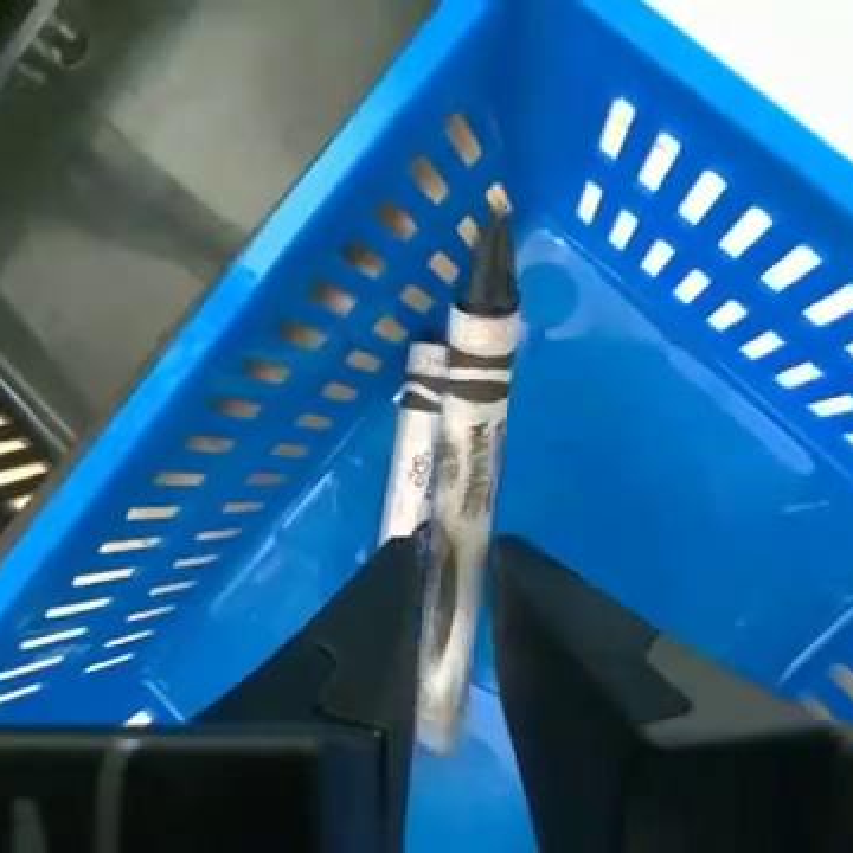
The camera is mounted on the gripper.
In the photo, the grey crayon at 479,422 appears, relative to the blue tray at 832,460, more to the left.
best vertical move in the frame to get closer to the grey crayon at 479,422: up
